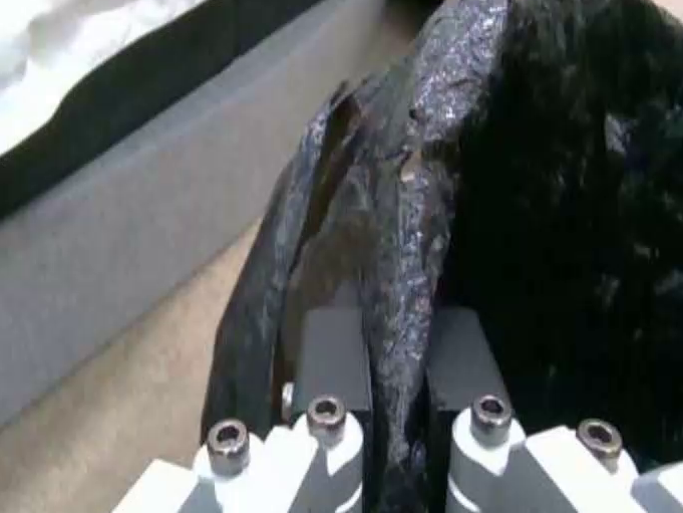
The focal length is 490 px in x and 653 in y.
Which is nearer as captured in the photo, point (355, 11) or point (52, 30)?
point (52, 30)

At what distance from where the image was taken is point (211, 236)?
0.67 m

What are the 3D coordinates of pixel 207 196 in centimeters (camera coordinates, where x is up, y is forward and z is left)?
(5.8, 64.0, 17.4)

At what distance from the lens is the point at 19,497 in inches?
18.07

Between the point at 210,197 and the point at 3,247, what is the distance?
0.26m

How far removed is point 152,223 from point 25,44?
270mm

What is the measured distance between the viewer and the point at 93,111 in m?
0.45

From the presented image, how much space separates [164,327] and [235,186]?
6.93 inches

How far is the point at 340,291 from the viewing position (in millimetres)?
137

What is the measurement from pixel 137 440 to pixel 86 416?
0.201ft

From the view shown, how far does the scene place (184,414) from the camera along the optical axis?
54.1 cm

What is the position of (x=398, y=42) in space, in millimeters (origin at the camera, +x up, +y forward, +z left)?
(391, 1230, -140)

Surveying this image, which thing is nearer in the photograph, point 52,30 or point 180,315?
point 52,30

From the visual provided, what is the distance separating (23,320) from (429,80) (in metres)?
0.47

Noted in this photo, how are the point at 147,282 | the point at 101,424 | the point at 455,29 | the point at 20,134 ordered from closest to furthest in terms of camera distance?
the point at 455,29, the point at 20,134, the point at 101,424, the point at 147,282

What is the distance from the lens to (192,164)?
59.4 centimetres

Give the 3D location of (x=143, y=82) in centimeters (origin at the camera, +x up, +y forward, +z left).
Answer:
(13.0, 49.8, 19.8)

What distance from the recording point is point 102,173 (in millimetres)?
485

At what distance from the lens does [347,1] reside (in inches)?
34.48

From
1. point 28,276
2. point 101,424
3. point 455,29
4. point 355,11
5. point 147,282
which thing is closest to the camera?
point 455,29

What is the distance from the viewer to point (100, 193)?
0.49m

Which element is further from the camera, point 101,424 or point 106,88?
point 101,424

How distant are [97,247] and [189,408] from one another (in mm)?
162
